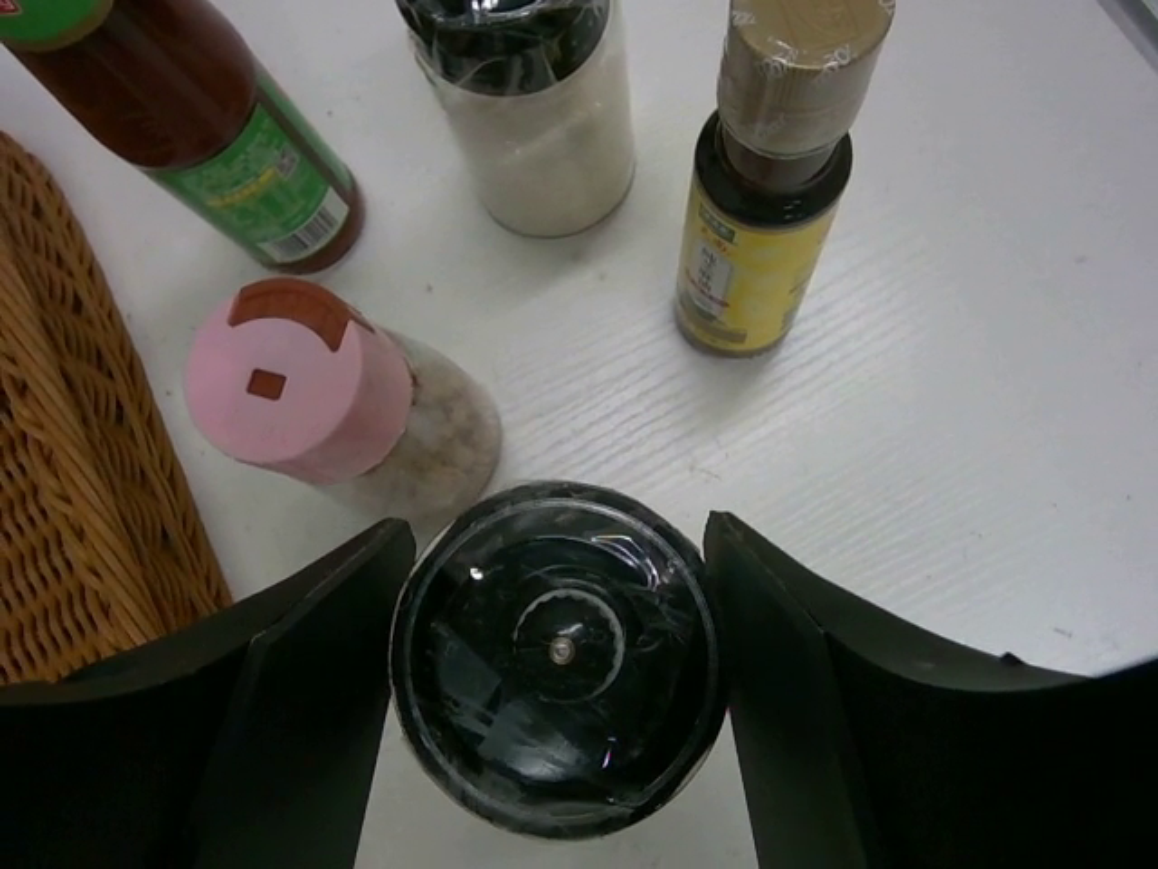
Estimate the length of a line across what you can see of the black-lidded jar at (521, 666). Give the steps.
Real size ~ 5.3 cm
Edge pixels: (393, 686), (717, 636)
Apparent size = sqrt((717 - 393)**2 + (686 - 636)**2) = 328 px
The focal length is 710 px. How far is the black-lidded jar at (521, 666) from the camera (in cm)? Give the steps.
Depth = focal length * real size / apparent size = 710 * 5.3 / 328 = 11.5 cm
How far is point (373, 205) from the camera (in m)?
0.295
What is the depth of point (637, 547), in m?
0.119
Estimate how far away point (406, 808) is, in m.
0.250
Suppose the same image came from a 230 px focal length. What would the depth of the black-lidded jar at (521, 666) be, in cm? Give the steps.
Depth = focal length * real size / apparent size = 230 * 5.3 / 328 = 3.7 cm
